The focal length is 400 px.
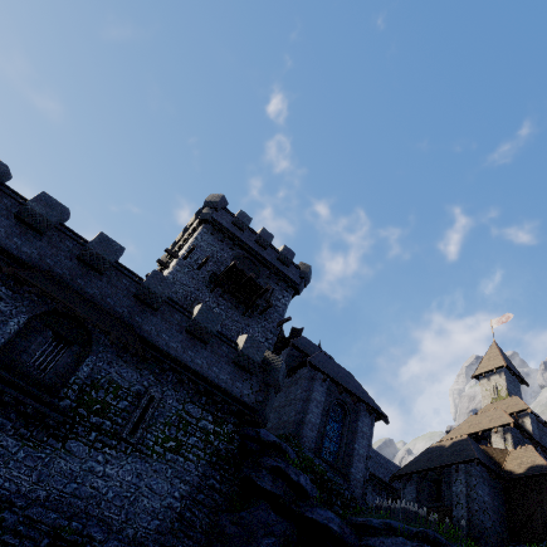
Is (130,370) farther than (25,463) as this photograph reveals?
Yes

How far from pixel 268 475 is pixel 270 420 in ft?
20.1

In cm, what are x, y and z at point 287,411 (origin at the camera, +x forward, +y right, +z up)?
(2320, 85, -819)

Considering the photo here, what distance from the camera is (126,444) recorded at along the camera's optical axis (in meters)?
16.6

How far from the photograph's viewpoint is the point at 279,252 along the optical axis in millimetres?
36756

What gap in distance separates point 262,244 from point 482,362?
97.6ft

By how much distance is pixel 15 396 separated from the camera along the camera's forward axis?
14984 mm

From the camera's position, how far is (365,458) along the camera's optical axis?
23.2 meters

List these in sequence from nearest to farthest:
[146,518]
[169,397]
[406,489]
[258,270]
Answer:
1. [146,518]
2. [169,397]
3. [406,489]
4. [258,270]

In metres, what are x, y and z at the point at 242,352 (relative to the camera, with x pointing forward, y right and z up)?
(21.28, -1.63, -4.28)

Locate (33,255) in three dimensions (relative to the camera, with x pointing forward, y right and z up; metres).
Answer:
(18.14, -10.40, 0.68)

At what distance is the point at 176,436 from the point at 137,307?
634 cm

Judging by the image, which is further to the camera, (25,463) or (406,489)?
(406,489)

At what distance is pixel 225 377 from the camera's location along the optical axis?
807 inches

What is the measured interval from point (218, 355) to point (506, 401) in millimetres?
30930

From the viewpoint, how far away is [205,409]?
19428mm

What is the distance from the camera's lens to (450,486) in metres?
24.9

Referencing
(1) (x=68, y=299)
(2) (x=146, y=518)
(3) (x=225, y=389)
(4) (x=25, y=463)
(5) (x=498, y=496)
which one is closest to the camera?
(4) (x=25, y=463)

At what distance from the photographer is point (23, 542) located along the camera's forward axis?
13.1m

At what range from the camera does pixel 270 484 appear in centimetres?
1783

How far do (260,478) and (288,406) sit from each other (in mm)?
5883

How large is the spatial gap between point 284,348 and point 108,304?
1376cm

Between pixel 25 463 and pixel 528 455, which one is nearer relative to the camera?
pixel 25 463
